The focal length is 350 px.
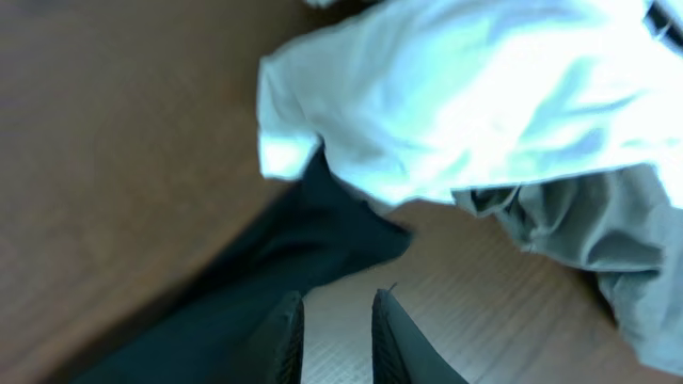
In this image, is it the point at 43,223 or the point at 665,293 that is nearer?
the point at 665,293

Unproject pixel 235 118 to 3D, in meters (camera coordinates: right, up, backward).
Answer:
(-0.076, 0.053, -0.254)

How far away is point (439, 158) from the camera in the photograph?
0.177m

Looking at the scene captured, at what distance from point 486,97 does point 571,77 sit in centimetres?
3.7

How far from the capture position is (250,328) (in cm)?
24.5

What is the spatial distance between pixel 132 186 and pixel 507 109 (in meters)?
0.252

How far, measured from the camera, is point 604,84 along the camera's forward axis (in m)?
0.147

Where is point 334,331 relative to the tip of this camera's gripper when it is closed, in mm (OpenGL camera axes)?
(-2, -64, -147)

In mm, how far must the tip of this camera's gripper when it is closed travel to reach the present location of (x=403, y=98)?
104

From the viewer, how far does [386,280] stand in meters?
0.242

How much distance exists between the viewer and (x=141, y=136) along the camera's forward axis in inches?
10.12

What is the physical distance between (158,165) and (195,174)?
1.16 inches

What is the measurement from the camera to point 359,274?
0.243 meters

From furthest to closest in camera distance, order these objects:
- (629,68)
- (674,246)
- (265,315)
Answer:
(265,315)
(674,246)
(629,68)

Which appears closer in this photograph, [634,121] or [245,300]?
[634,121]

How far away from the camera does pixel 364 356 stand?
9.43 inches

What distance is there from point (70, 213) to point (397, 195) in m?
0.241

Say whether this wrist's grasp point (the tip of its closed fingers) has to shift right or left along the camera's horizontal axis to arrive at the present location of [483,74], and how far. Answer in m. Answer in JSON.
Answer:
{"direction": "right", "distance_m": 0.062}

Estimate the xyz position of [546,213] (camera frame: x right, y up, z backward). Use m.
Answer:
(0.116, -0.013, -0.191)

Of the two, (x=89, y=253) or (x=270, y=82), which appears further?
(x=89, y=253)

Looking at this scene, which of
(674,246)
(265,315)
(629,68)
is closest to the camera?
(629,68)

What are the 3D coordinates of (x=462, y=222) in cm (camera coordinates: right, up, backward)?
(8.7, -2.2, -24.1)

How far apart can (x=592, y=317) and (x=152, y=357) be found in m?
0.309

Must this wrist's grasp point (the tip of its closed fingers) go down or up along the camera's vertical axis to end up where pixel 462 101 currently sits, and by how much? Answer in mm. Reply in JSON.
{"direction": "up", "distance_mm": 74}

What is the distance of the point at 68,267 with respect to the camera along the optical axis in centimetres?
25.4

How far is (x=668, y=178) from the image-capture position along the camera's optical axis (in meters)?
0.160

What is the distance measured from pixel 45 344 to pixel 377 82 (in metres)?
0.299
